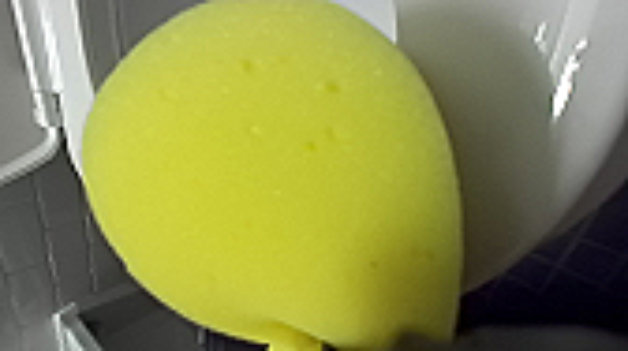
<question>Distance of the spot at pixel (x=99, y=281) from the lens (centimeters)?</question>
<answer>87.7 centimeters.</answer>
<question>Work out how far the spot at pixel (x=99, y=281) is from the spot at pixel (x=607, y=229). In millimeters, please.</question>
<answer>1085 millimeters.</answer>
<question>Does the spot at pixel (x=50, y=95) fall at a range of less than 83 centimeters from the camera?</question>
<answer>Yes.</answer>
